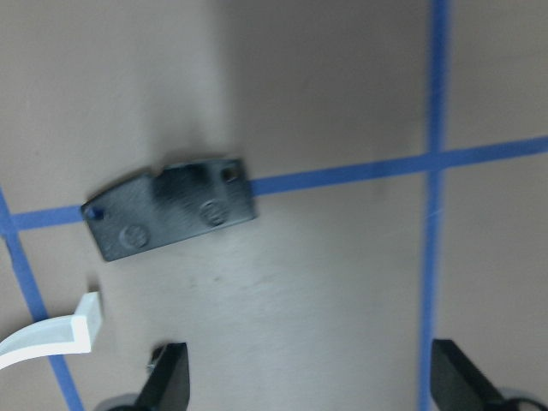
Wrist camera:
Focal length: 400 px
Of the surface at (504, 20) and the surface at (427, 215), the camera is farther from the surface at (427, 215).
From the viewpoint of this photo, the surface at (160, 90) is 20.2 centimetres away.
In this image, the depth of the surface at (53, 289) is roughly 23.7 centimetres.
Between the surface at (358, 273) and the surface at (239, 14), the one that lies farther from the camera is the surface at (358, 273).
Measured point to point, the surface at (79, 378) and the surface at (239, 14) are 24.5 centimetres apart.
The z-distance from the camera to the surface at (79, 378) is 26.2 centimetres.
